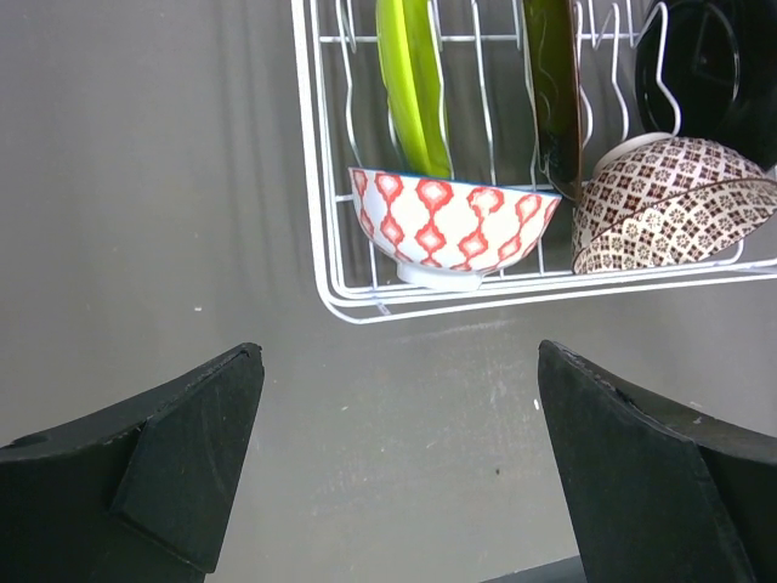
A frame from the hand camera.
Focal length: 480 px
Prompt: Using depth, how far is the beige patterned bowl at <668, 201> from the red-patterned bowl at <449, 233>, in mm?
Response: 131 mm

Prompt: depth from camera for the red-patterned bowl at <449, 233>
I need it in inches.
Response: 8.9 in

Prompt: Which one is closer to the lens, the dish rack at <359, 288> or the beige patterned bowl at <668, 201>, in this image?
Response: The beige patterned bowl

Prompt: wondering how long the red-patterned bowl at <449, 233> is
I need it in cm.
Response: 9.2 cm

